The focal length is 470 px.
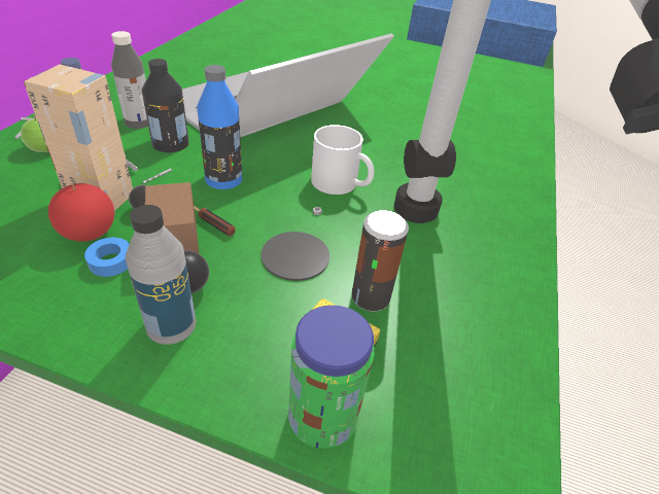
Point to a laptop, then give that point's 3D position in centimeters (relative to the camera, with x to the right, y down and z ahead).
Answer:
(293, 85), at (-6.4, -28.9, 84.8)

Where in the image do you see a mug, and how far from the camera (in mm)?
[336, 163], 770 mm

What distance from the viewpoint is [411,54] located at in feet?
4.381

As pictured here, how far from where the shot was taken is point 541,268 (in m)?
0.717

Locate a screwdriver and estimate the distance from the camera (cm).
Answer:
[215, 221], 71.0 cm

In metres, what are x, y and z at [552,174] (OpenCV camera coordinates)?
(0.434, -0.141, 0.920)

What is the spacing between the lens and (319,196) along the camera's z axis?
2.642 ft

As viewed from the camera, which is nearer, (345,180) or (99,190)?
(99,190)

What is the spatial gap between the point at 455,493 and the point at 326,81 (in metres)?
0.735

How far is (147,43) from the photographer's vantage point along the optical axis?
143.1 cm

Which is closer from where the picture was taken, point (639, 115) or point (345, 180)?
point (639, 115)

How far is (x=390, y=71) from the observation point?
1.230m

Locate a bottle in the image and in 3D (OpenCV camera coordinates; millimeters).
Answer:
(160, 278), at (-175, 32, 489)

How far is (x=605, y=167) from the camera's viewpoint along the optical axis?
7.763ft

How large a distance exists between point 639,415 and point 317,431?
4.259 ft

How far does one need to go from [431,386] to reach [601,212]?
1889 mm

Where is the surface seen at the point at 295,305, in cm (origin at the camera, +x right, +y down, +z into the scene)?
(-4.5, 7.7, 62.4)

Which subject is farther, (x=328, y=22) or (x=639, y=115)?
(x=328, y=22)

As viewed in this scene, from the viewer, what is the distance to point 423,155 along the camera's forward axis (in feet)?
2.291

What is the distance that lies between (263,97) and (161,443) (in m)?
0.884

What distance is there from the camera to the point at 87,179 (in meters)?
0.684
